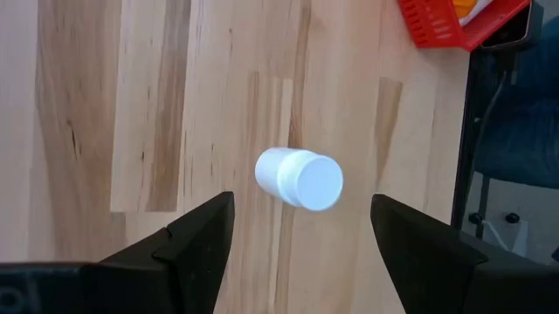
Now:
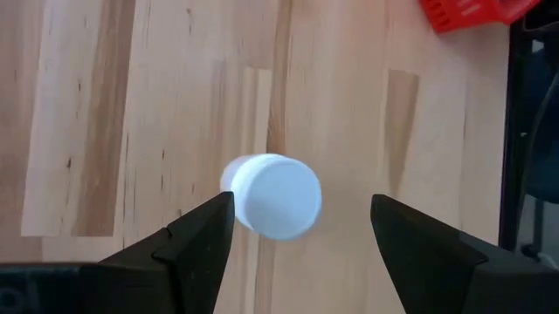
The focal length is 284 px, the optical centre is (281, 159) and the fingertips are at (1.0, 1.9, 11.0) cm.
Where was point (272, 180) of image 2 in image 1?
[312, 171]
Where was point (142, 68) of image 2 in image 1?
[196, 79]
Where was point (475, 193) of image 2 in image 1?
[438, 173]
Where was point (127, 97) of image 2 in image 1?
[184, 102]
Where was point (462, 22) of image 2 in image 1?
[436, 43]
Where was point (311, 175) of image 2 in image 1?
[337, 169]
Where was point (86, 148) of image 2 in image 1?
[155, 143]
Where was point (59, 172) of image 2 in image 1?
[136, 163]
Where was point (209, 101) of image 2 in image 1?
[246, 105]
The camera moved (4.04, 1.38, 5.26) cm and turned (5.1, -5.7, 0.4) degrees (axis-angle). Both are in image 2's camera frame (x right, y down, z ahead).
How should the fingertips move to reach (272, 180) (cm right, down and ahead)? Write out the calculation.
Match in image 1: (312, 171)
Lens distortion: small
Without the rotation = (312, 171) rotated by (-5.1, 5.7, -0.4) degrees = (342, 197)
Parallax in x = 342 − 272 = 70 px
Pixels from centre = 342 − 281 = 61 px
Depth = (focal length × move right − pixels from centre × move ahead) ÷ parallax = (284 × 4.04 − 61 × 5.26) ÷ 70 = (1147.36 − 320.86) ÷ 70 = 826.5 ÷ 70 = 11.8 cm
Right of the camera = (x − centre x) × depth ÷ focal length = (272 − 281) × 11.8 ÷ 284 = -0.4 cm
Down from the camera = (y − centre y) × depth ÷ focal length = (180 − 159) × 11.8 ÷ 284 = 0.9 cm
From the fingertips = (right, down, depth) − fingertips = (-0.4, 0.9, 11.8) − (1.0, 1.9, 11.0) = (-1.4, -1.0, 0.8) cm
Between the fingers? maybe
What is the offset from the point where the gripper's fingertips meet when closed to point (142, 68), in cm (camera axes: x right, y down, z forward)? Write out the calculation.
Match in image 1: (196, 79)
Lens distortion: small
Without the rotation = (196, 79) rotated by (-5.1, 5.7, -0.4) degrees = (227, 108)
Parallax in x = 227 − 142 = 85 px
Pixels from centre = 227 − 281 = -54 px
Depth = (focal length × move right − pixels from centre × move ahead) ÷ parallax = (284 × 4.04 − (-54) × 5.26) ÷ 85 = (1147.36 − (-284.04)) ÷ 85 = 1431.4 ÷ 85 = 16.8 cm
Right of the camera = (x − centre x) × depth ÷ focal length = (142 − 281) × 16.8 ÷ 284 = -8.2 cm
Down from the camera = (y − centre y) × depth ÷ focal length = (68 − 159) × 16.8 ÷ 284 = -5.4 cm
From the fingertips = (right, down, depth) − fingertips = (-8.2, -5.4, 16.8) − (1.0, 1.9, 11.0) = (-9.2, -7.3, 5.8) cm
Between the fingers? no
